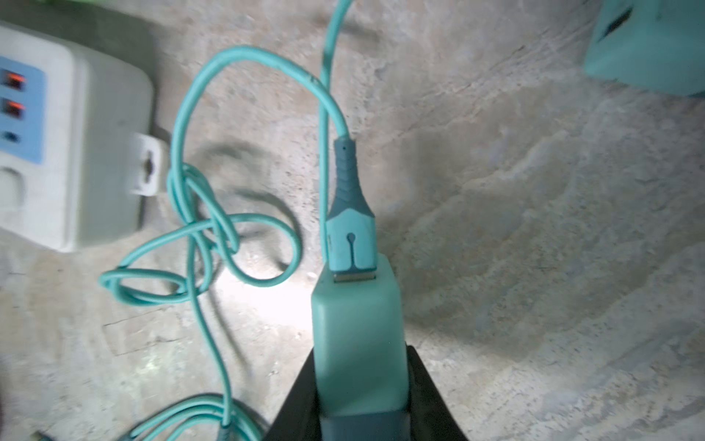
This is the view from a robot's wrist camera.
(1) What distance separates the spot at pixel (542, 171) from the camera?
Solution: 96 mm
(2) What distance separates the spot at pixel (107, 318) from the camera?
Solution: 142 mm
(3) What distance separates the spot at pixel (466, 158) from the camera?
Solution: 99 mm
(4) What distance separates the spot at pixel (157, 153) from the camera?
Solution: 114 mm
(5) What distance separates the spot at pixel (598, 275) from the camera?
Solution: 98 mm
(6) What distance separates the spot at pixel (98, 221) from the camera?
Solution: 106 mm
